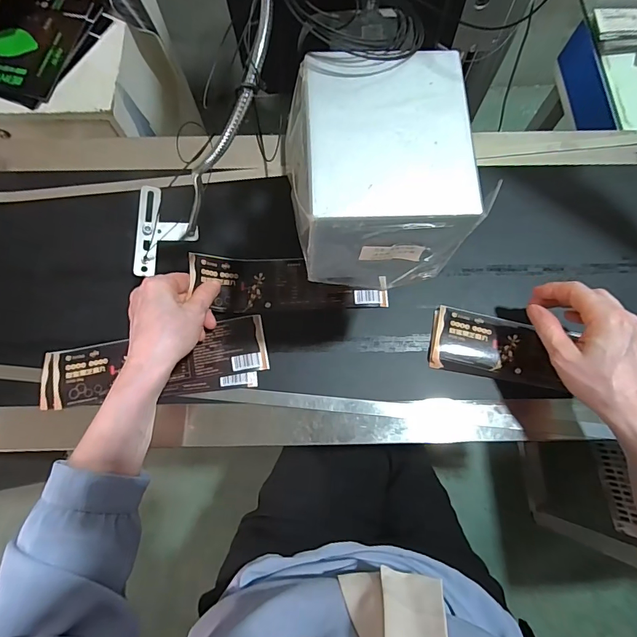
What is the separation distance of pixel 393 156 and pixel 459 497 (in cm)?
104.3

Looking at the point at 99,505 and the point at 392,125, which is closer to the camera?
the point at 392,125

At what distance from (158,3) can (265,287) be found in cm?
83.4

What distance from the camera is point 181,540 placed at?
1.012m

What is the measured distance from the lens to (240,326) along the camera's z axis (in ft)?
1.524

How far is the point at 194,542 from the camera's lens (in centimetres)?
102.0

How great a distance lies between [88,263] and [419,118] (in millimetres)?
424

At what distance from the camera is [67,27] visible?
0.740m

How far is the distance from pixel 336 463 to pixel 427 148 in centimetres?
45.0

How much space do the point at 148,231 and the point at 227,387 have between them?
0.188 meters

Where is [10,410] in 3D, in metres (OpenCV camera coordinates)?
(-0.416, 0.124, 0.549)

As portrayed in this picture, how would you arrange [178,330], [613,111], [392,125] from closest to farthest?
1. [392,125]
2. [178,330]
3. [613,111]

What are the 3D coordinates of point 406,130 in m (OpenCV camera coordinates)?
(0.051, -0.108, 0.233)

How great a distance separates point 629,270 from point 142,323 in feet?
1.796

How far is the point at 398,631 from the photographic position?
12.48 inches

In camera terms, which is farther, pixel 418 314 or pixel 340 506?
pixel 340 506

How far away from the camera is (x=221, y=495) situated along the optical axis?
105.8 centimetres

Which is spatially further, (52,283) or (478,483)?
(478,483)

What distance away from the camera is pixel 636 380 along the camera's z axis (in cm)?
34.0

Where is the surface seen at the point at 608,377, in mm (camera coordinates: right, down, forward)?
(245, 50, 343)

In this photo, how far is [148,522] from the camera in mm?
991

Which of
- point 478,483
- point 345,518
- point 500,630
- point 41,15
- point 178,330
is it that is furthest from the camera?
point 478,483

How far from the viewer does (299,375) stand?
1.513ft
